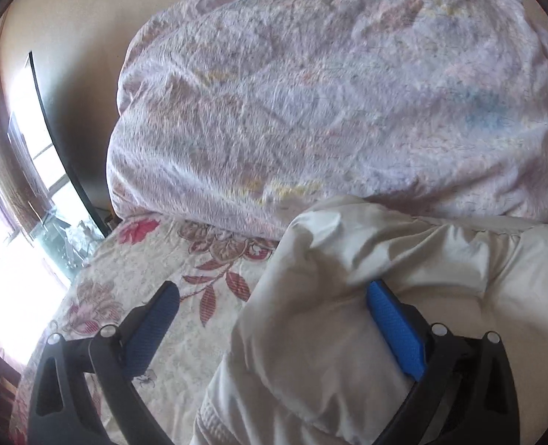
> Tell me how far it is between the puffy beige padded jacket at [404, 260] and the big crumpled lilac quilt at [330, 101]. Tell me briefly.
That's roughly 13.5 cm.
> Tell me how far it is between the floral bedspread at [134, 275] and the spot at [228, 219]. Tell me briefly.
About 12.7 cm.
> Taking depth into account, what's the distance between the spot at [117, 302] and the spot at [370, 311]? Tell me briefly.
23.5 cm
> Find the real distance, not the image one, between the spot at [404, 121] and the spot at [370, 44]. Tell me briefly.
That's roughly 7.4 cm.
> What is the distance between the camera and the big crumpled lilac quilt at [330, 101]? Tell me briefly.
Roughly 16.3 cm from the viewpoint.
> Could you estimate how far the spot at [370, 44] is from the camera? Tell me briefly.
The depth is 13.3 cm.
